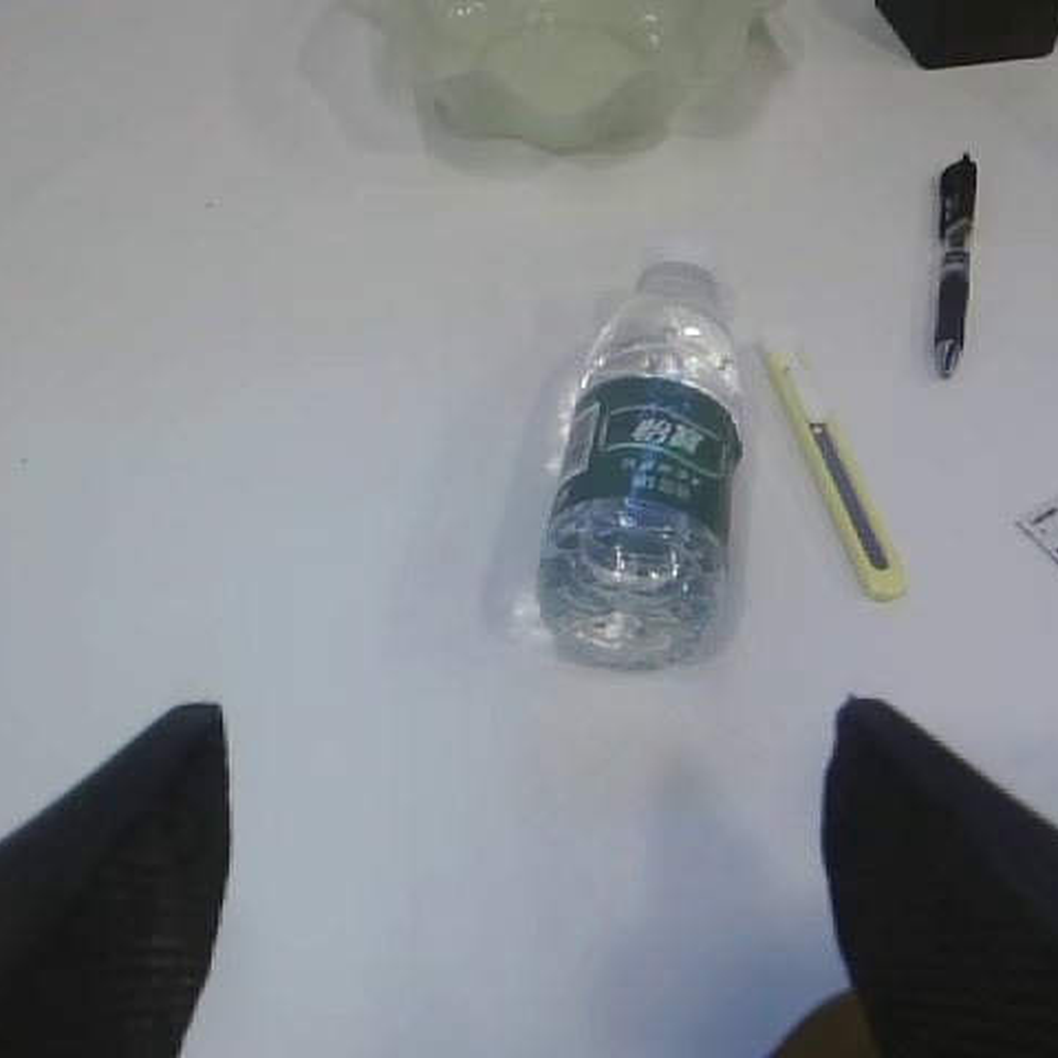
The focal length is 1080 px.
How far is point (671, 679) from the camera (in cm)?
36.8
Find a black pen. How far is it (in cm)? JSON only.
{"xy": [957, 181], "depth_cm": 51.0}
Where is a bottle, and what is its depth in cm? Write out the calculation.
Location: (633, 563)
Opposite edges: (568, 446), (733, 483)
Size in pixels = √((733 − 568)² + (483 − 446)²) = 169 px
Physical size ≈ 5.7 cm
Distance = focal length × physical size ÷ size in pixels = 1080 × 5.7 ÷ 169 = 36.4 cm
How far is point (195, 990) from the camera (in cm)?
11.0
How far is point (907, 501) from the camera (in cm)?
41.0
